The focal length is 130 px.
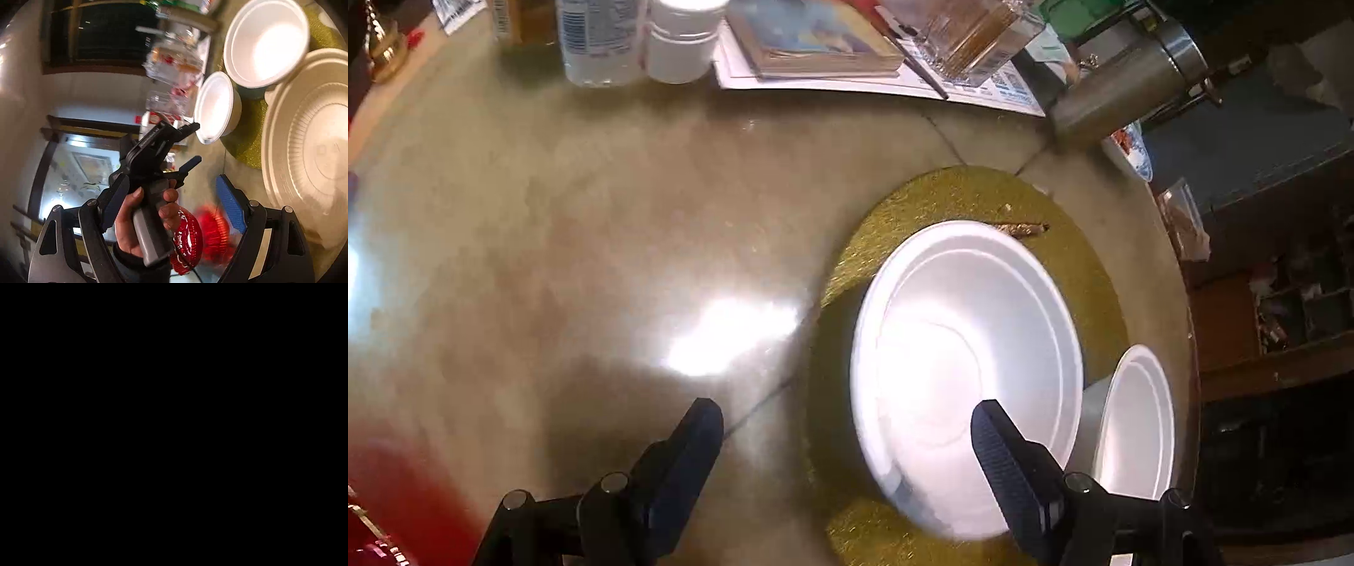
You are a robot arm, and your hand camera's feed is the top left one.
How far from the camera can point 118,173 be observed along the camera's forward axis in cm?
17.0

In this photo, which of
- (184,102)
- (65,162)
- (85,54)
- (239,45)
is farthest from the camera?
(65,162)

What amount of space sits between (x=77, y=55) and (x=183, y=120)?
1.796 m

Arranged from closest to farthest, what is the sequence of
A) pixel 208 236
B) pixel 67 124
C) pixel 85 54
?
pixel 208 236, pixel 85 54, pixel 67 124

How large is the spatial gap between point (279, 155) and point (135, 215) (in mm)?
177

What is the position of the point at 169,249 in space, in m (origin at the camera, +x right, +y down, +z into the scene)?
(-0.003, 0.117, 0.113)

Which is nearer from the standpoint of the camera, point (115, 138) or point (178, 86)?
point (178, 86)

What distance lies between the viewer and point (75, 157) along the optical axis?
8.220 ft

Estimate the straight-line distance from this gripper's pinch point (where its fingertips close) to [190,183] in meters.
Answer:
0.329

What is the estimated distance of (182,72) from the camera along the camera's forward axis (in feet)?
1.355

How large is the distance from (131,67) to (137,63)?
10.4cm

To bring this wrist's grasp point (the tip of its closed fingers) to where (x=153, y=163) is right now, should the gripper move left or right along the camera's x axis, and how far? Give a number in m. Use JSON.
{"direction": "left", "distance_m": 0.028}

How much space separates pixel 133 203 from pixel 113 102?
181.9 cm

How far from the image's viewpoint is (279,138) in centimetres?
10.0

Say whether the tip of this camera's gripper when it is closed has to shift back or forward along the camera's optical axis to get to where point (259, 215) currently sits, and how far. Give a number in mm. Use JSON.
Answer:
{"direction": "back", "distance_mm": 71}

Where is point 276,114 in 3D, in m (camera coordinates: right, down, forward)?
(0.096, -0.026, 0.096)

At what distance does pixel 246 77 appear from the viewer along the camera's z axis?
0.421 feet

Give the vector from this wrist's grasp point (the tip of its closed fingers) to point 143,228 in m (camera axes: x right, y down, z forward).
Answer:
(-0.036, 0.066, 0.004)

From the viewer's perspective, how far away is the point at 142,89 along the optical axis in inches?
62.92

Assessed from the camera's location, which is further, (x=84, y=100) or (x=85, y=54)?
(x=84, y=100)

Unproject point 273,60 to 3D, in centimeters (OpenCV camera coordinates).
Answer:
(14.5, -11.9, 12.4)

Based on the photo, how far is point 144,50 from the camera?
1.309 meters

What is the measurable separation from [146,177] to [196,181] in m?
0.253

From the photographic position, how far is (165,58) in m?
0.371

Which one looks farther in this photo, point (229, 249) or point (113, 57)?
point (113, 57)

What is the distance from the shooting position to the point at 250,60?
0.486ft

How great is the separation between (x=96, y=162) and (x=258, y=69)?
126.33 inches
